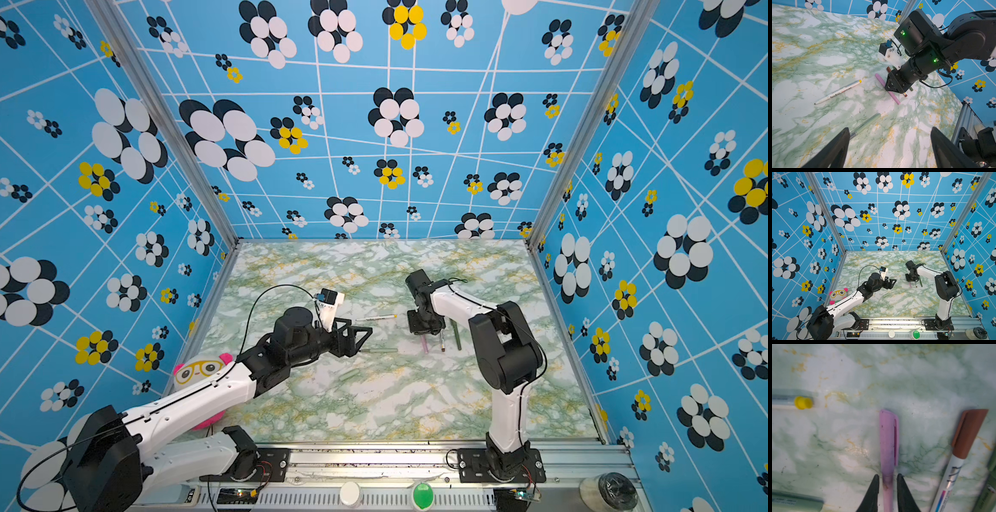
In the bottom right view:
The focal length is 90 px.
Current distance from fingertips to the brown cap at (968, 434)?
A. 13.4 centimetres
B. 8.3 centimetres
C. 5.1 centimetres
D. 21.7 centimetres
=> B. 8.3 centimetres
